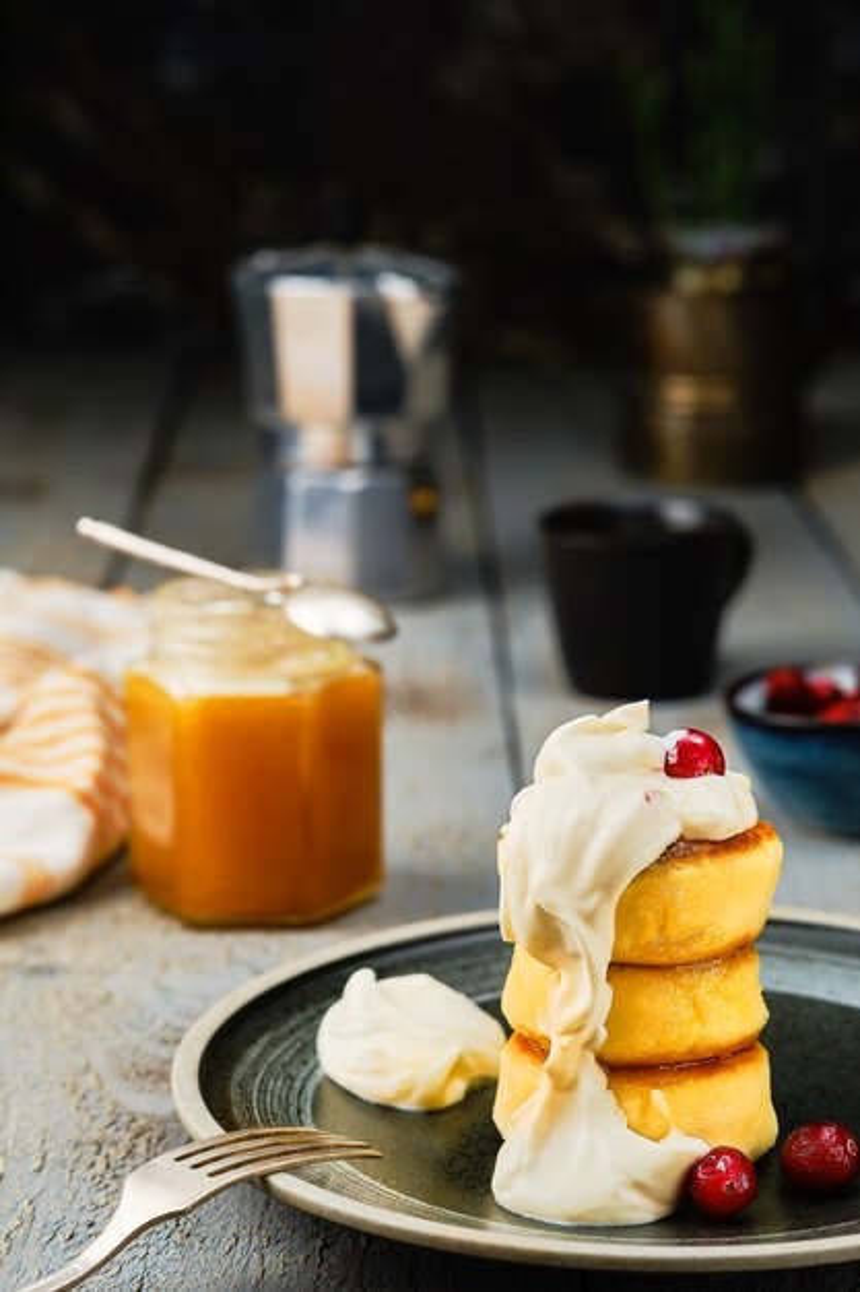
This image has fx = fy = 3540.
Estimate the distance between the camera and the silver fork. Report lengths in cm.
The distance from the camera to the silver fork comes out to 77.5 cm.
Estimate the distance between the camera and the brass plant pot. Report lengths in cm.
The distance from the camera to the brass plant pot comes out to 159.2 cm.
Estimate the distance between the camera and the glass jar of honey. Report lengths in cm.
The distance from the camera to the glass jar of honey comes out to 98.0 cm.
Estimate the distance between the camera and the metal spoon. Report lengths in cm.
The distance from the camera to the metal spoon comes out to 98.7 cm.
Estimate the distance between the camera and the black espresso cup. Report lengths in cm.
The distance from the camera to the black espresso cup comes out to 121.1 cm.
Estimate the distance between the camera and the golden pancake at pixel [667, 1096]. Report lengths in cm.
The distance from the camera to the golden pancake at pixel [667, 1096] comes out to 81.8 cm.
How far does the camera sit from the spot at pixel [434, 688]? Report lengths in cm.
The estimated depth of the spot at pixel [434, 688] from the camera is 125.0 cm.
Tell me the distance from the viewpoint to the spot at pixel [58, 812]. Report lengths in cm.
The distance from the camera to the spot at pixel [58, 812] comes out to 103.7 cm.
